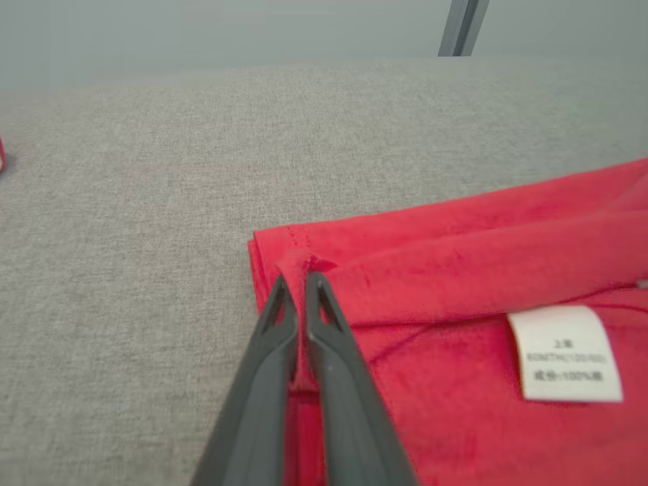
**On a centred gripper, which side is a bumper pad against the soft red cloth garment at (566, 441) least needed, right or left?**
left

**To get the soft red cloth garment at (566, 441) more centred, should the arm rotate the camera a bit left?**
no

